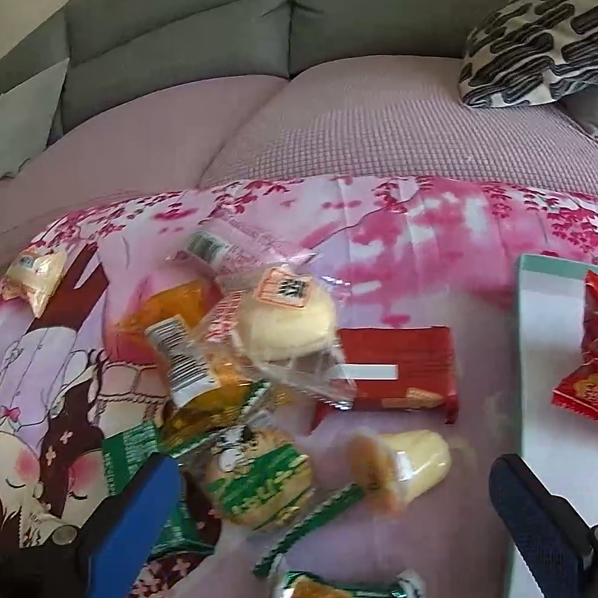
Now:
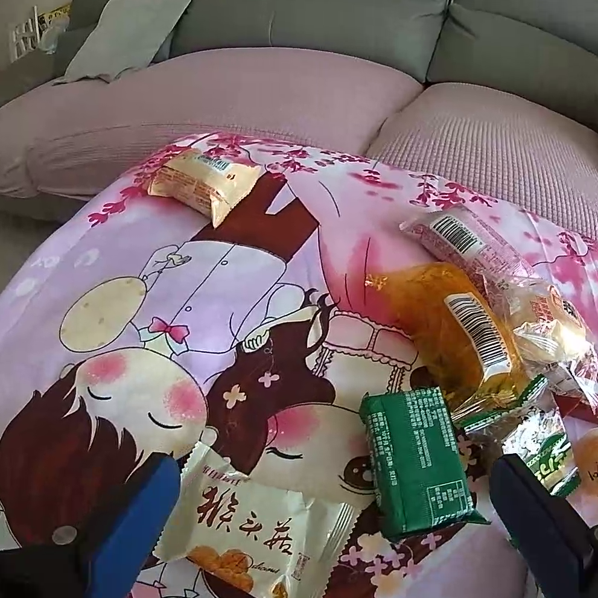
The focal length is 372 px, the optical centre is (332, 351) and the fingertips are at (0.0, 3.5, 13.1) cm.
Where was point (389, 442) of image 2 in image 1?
[113, 478]
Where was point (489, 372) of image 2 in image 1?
[183, 396]
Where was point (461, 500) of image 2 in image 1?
[169, 530]
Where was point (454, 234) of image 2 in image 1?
[203, 248]
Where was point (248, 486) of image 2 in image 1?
[47, 524]
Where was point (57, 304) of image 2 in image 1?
out of view
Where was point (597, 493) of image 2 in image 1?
[384, 509]
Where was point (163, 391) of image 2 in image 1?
[13, 460]
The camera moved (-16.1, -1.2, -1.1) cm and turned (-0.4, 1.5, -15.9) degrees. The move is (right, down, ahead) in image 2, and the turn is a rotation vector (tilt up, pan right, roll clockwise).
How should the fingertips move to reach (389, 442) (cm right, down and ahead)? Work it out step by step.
In image 1: (113, 478)
Lens distortion: too large to triangulate
Estimated depth ≈ 17.2 cm
Right of the camera = (x − centre x) × depth ÷ focal length = (389 − 332) × 17.2 ÷ 372 = 2.6 cm
Down from the camera = (y − centre y) × depth ÷ focal length = (442 − 351) × 17.2 ÷ 372 = 4.2 cm
Offset = (right, down, depth) − fingertips = (2.6, 4.2, 17.2) − (0.0, 3.5, 13.1) = (2.6, 0.7, 4.1) cm
Between the fingers? no
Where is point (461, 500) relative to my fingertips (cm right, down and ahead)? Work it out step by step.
In image 1: (169, 530)
Lens distortion: too large to triangulate
Estimated depth ≈ 15.7 cm
Right of the camera ≈ 6.1 cm
Down from the camera ≈ 7.0 cm
Offset = (right, down, depth) − fingertips = (6.1, 7.0, 15.7) − (0.0, 3.5, 13.1) = (6.1, 3.5, 2.6) cm
Between the fingers? no
